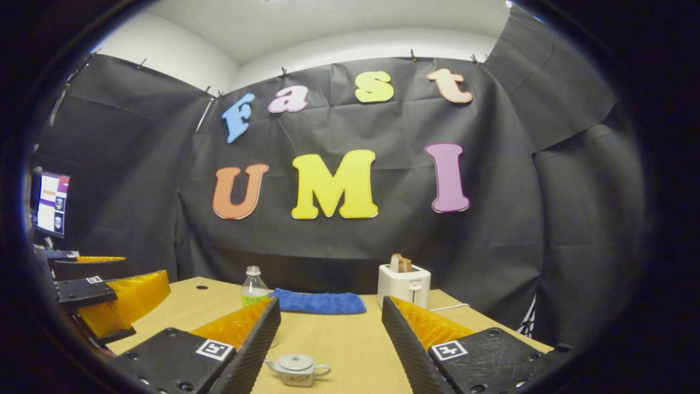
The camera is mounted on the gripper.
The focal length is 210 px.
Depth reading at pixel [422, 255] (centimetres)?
Around 71.6 centimeters.
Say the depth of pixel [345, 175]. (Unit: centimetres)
83.4 centimeters, roughly.
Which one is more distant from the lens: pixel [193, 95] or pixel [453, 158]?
The more distant is pixel [193, 95].
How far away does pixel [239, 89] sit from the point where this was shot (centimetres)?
It's roughly 114.6 centimeters from the lens.
